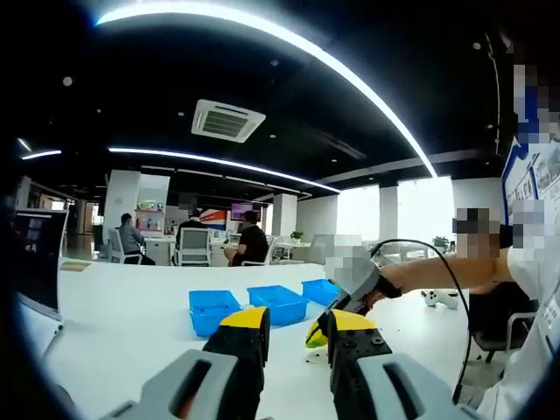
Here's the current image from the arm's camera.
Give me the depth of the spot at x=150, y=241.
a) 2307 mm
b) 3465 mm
a)
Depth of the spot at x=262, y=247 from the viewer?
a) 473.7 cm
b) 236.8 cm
b)
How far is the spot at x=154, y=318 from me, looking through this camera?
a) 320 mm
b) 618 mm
a)
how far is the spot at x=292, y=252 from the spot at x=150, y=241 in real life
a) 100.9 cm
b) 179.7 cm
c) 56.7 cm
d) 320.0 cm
d)
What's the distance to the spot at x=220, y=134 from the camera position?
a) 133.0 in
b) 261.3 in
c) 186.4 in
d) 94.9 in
d)
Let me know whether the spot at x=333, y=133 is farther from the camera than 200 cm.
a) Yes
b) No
a)
